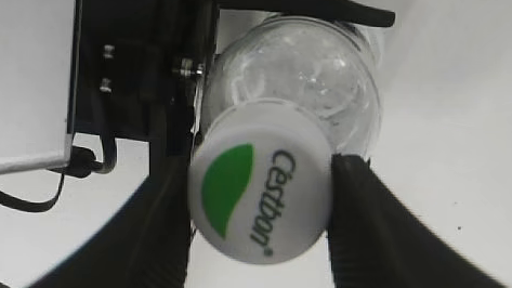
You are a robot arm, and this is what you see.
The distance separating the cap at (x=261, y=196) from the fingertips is 11 mm.
